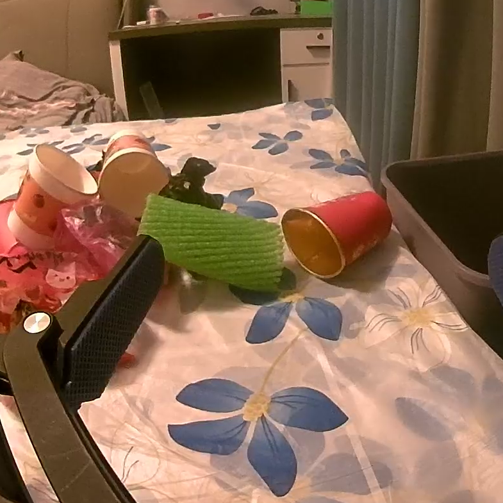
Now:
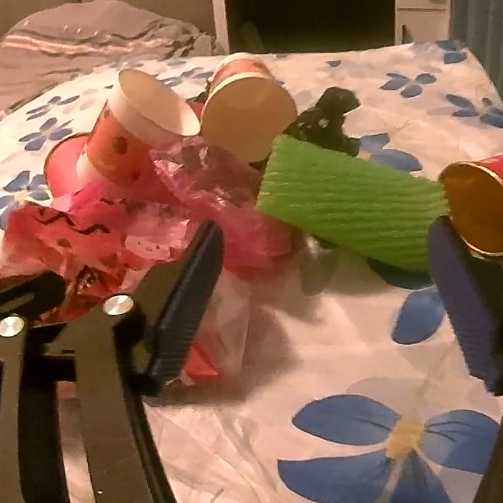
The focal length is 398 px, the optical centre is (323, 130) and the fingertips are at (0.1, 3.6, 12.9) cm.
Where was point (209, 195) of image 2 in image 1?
[103, 241]
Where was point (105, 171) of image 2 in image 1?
[29, 223]
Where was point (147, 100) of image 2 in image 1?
[59, 168]
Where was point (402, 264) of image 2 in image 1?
[252, 286]
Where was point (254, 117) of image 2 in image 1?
[139, 181]
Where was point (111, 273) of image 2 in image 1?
[35, 303]
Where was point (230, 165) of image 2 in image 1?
[119, 219]
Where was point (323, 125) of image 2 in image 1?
[186, 187]
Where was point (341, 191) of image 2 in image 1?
[197, 234]
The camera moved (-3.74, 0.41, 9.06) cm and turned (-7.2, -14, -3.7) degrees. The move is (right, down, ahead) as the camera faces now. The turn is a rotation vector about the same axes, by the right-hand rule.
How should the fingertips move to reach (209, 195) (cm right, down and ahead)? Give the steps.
Same point in image 1: (103, 241)
Lens distortion: too large to triangulate
Estimated depth ≈ 22.1 cm
Right of the camera ≈ -6.6 cm
Down from the camera ≈ 3.7 cm
Offset = (right, down, depth) - fingertips = (-6.6, 3.7, 22.1) - (0.1, 3.6, 12.9) = (-6.7, 0.1, 9.2) cm
Between the fingers? no
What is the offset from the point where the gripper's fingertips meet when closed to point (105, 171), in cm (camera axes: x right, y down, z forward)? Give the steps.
Same point in image 1: (29, 223)
Lens distortion: too large to triangulate
Estimated depth ≈ 24.1 cm
Right of the camera ≈ -14.9 cm
Down from the camera ≈ 2.8 cm
Offset = (right, down, depth) - fingertips = (-14.9, 2.8, 24.1) - (0.1, 3.6, 12.9) = (-15.0, -0.8, 11.2) cm
Between the fingers? no
